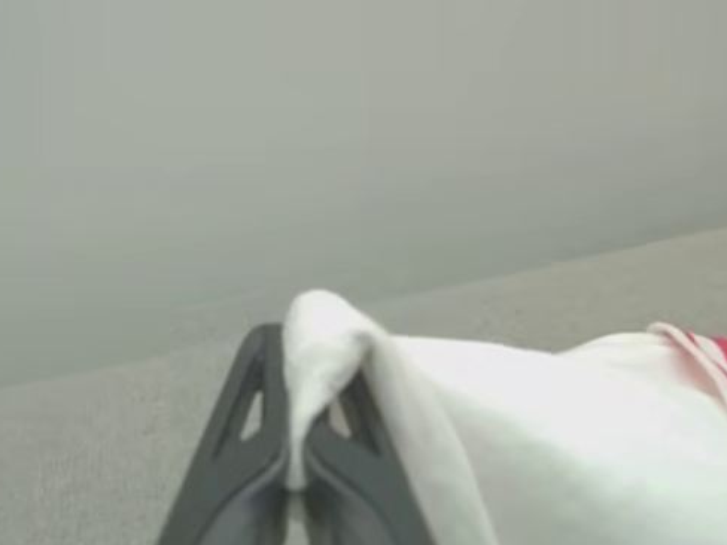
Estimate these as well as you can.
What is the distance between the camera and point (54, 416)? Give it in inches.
14.9 in
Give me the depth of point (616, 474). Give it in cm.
11.1 cm
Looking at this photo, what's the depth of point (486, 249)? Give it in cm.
74.0 cm
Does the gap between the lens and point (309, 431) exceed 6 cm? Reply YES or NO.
YES
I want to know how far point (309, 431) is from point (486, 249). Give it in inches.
26.4 in
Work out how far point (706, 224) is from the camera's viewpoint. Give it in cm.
79.8 cm
